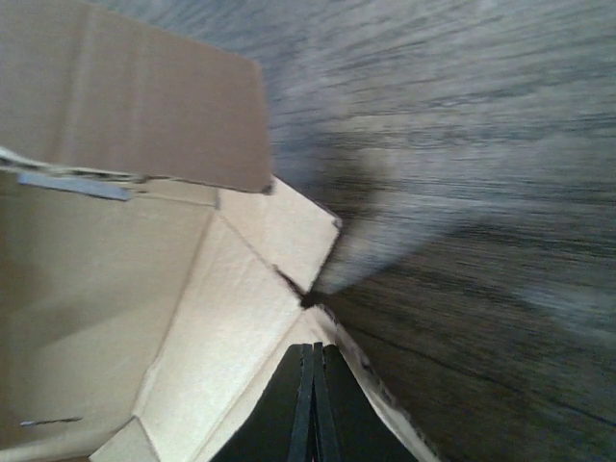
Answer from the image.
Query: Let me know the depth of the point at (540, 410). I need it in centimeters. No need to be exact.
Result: Somewhere near 8 cm.
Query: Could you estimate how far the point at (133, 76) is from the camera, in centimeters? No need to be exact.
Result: Close to 9 cm.
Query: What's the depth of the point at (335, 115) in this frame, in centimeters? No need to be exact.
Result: Roughly 12 cm from the viewpoint.
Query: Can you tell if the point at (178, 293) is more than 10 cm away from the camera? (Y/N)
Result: Y
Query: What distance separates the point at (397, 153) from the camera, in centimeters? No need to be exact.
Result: It's 11 cm away.
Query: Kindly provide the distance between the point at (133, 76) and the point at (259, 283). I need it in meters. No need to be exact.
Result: Somewhere around 0.09 m.
